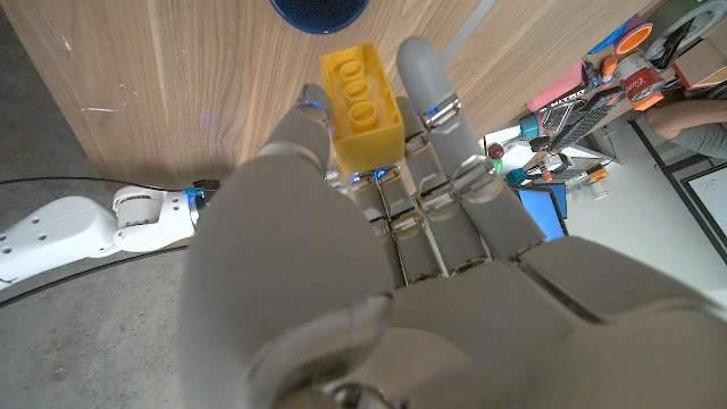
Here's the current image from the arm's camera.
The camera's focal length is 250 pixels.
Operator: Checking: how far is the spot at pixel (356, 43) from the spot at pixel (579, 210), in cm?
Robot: 217
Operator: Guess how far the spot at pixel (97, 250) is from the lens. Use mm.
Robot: 393
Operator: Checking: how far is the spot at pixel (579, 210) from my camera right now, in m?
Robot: 1.82
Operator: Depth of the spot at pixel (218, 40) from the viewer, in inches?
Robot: 11
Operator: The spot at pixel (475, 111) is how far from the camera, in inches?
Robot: 20
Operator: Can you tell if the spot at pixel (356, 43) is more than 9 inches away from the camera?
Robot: yes
